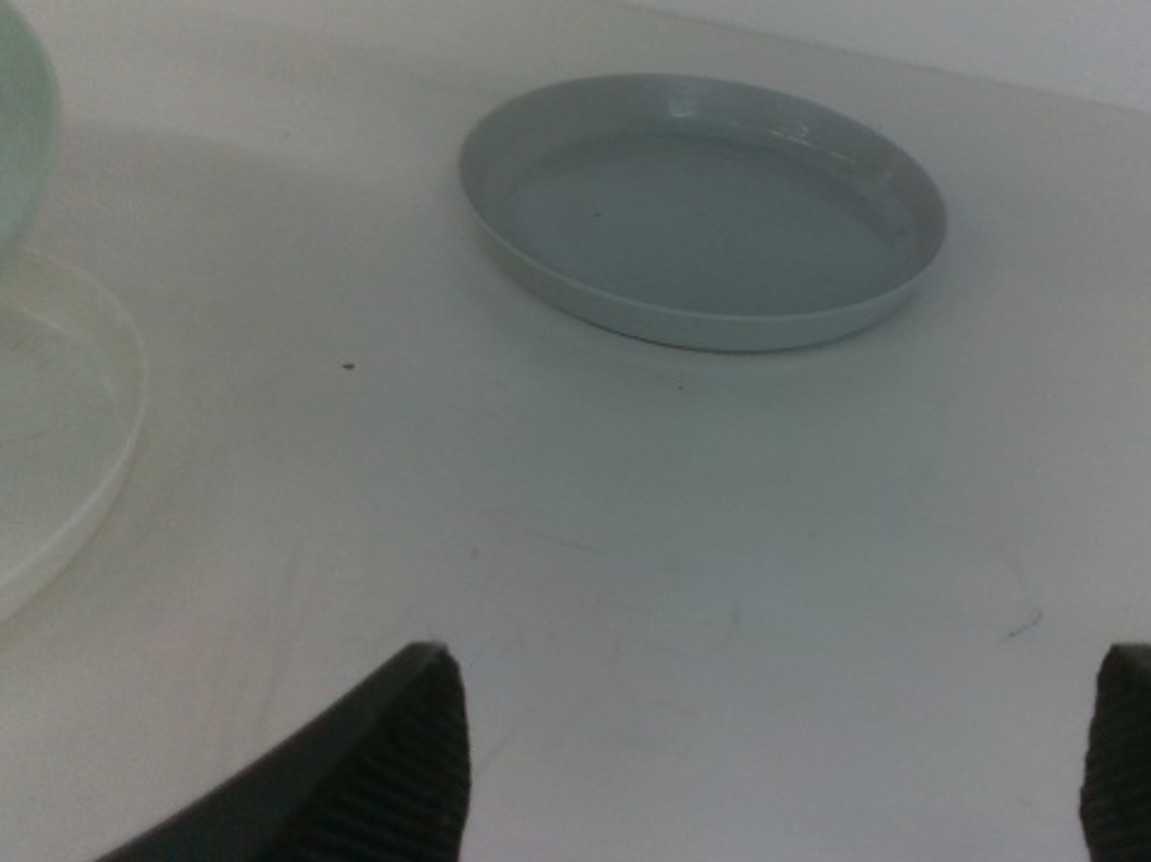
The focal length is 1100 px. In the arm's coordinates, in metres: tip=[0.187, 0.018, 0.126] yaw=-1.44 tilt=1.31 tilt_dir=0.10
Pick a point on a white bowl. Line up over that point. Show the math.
White bowl: at (23, 437)
Where the gripper would land: below the image
Gap right in the image ≈ -0.185 m
Gap up in the image ≈ 0.159 m
Image right, in the arm's axes = (cos(yaw), sin(yaw)) = (cos(-1.44), sin(-1.44)) = (0.130, -0.991)
Image up, in the arm's axes = (-sin(yaw), cos(yaw)) = (0.991, 0.130)
Move = gap right * image right + gap up * image up = -0.185 * (0.130, -0.991) + 0.159 * (0.991, 0.130) = (0.134, 0.204) m
Goal = tip + move = (0.187, 0.018) + (0.134, 0.204) = (0.321, 0.222) m
Distance to move = sqrt(0.134^2 + 0.204^2) = 0.244 m
Lined up to begin with (within 0.02 m)? 0.244 >= 0.02, so no
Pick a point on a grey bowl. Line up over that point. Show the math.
Grey bowl: at (704, 205)
Where the gripper would land: below the image
Gap right in the image ≈ -0.006 m
Gap up in the image ≈ 0.332 m
Image right, in the arm's axes = (cos(yaw), sin(yaw)) = (cos(-1.44), sin(-1.44)) = (0.130, -0.991)
Image up, in the arm's axes = (-sin(yaw), cos(yaw)) = (0.991, 0.130)
Move = gap right * image right + gap up * image up = -0.006 * (0.130, -0.991) + 0.332 * (0.991, 0.130) = (0.328, 0.049) m
Goal = tip + move = (0.187, 0.018) + (0.328, 0.049) = (0.515, 0.067) m
Distance to move = sqrt(0.328^2 + 0.049^2) = 0.332 m
Lined up to begin with (within 0.02 m)? 0.332 >= 0.02, so no
